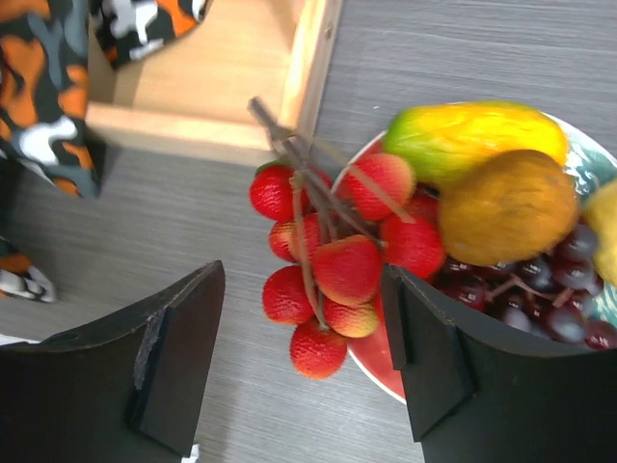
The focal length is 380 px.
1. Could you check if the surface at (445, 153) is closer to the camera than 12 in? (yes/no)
yes
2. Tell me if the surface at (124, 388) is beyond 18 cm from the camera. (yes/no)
no
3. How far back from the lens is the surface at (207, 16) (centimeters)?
It's roughly 32.9 cm from the lens.
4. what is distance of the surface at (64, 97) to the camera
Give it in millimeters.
Its depth is about 279 mm.
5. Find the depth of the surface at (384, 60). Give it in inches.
Somewhere near 11.9 in.
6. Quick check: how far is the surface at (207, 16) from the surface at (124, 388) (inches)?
Estimated: 13.4 in.
